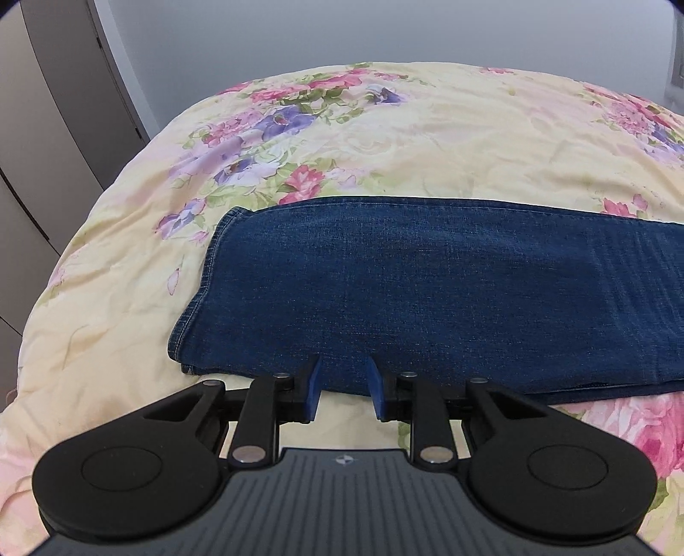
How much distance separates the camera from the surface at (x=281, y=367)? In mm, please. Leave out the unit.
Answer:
210
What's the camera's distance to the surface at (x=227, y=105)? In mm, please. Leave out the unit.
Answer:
584
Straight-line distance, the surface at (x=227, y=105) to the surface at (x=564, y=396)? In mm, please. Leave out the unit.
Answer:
747
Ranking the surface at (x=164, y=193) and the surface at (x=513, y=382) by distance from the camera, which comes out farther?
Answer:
surface at (x=164, y=193)
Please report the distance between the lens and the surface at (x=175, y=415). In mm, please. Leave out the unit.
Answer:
77
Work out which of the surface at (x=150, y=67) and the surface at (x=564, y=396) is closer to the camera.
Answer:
surface at (x=564, y=396)
